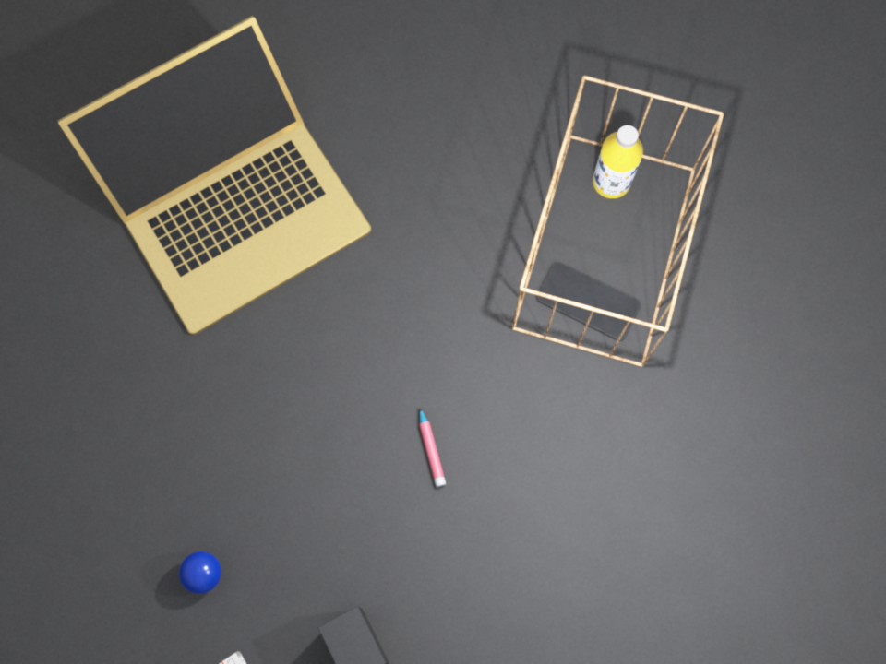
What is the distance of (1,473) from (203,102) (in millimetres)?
636

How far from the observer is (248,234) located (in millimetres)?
1752

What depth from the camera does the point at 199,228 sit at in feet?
5.764

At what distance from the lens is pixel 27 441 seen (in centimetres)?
167.5

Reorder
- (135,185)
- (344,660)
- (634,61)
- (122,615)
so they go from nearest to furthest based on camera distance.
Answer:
(344,660) → (122,615) → (135,185) → (634,61)

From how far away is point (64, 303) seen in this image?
1735 millimetres

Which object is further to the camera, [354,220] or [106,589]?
[354,220]

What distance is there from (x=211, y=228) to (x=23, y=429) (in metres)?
0.418

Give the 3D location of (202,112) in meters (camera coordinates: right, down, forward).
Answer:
(-0.370, -0.339, 1.714)

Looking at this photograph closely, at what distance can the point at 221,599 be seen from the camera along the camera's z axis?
160.9cm

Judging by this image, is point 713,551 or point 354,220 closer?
point 713,551

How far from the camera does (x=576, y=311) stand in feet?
5.644

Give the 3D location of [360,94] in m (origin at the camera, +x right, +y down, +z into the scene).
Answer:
(-0.136, -0.392, 1.834)

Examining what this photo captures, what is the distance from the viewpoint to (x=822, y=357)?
5.601 ft

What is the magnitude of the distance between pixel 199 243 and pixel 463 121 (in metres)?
0.469

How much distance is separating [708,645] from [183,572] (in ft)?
2.473

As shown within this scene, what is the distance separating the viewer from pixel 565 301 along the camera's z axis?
1525mm
